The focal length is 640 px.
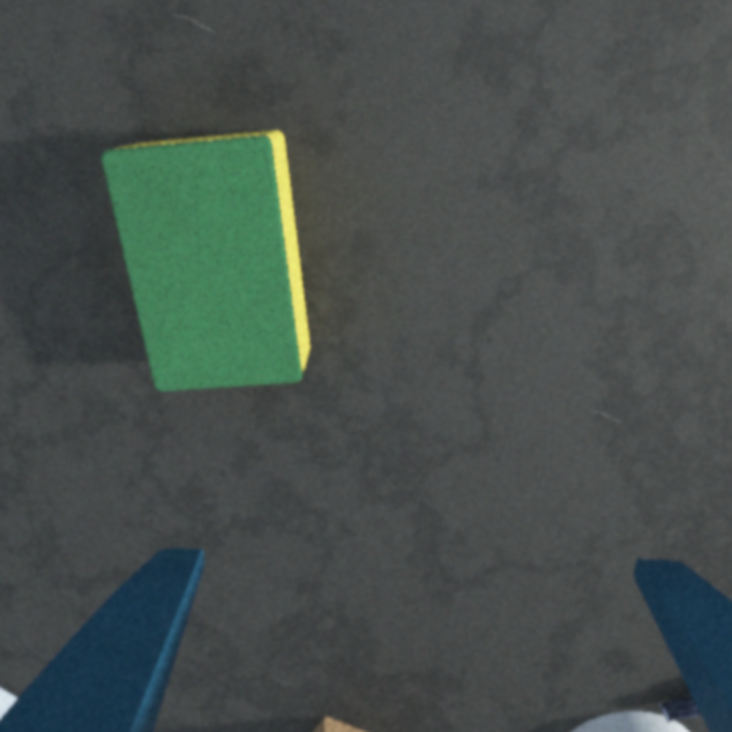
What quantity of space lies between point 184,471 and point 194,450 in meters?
0.015

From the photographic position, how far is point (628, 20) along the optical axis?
0.824 feet

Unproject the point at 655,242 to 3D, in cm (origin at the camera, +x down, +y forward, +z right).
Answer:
(-5.3, 28.3, 12.5)

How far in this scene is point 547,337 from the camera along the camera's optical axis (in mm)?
301

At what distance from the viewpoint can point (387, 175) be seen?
0.898ft

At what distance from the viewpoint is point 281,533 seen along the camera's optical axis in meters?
0.346

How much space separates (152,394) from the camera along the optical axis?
1.032 ft

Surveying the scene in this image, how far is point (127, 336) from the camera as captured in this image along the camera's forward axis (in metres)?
0.303

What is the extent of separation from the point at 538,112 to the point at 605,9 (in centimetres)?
4.1

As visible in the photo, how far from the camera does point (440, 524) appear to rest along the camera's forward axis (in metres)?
0.342

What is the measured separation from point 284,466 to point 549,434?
13.4cm

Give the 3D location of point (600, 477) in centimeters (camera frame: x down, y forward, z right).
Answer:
(5.7, 32.9, 11.9)

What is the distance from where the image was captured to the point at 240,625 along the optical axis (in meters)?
0.372

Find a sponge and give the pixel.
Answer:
(212, 258)
